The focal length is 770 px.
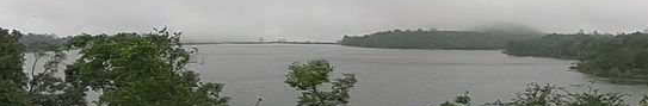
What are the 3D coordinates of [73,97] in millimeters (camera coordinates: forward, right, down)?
(27297, -8366, 1496)

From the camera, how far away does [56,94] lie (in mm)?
28105

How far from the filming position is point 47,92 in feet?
92.0

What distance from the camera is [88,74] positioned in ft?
48.6

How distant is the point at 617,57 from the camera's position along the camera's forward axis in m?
62.9

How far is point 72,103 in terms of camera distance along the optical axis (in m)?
27.4

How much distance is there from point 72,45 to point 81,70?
77cm

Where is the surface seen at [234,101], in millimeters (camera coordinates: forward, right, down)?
(38373, -4251, 2388)

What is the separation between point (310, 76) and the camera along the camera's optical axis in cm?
1468

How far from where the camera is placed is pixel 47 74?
27.8 m

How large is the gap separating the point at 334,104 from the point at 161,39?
3500 mm

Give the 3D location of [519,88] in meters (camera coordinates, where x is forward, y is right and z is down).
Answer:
(49.62, 12.95, 2.36)

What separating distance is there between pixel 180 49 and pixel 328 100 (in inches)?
120

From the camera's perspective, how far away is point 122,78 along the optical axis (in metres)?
15.1

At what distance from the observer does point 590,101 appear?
51.1 feet

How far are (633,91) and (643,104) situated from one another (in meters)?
30.2
